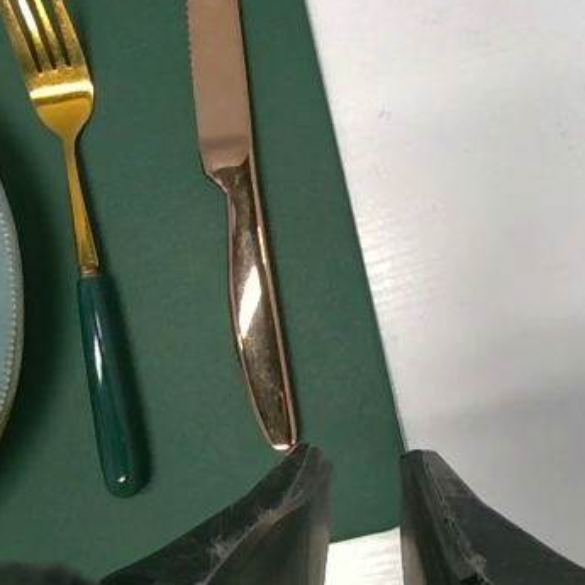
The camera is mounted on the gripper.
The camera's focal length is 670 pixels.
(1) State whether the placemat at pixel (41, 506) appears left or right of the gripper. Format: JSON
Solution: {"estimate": "left"}
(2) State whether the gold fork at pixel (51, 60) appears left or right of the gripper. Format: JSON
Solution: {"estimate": "left"}
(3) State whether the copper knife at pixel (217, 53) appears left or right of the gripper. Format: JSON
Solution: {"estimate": "left"}
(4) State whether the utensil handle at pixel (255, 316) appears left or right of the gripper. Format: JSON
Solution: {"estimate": "left"}
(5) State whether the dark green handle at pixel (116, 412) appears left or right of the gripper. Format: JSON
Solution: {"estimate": "left"}
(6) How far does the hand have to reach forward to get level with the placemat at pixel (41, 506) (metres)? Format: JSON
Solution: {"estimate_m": 0.043}
